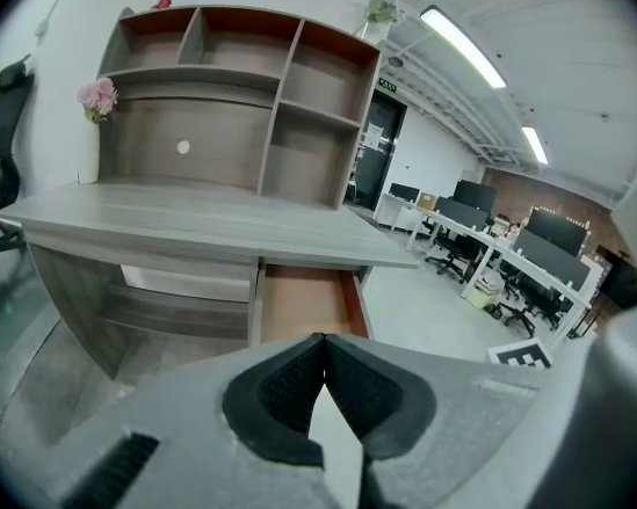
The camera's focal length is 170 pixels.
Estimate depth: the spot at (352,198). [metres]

3.49 m, roughly.

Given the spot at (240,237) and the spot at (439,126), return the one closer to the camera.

The spot at (240,237).

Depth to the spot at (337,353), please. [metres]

0.09 m from the camera.

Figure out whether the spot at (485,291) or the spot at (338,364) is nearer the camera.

It's the spot at (338,364).

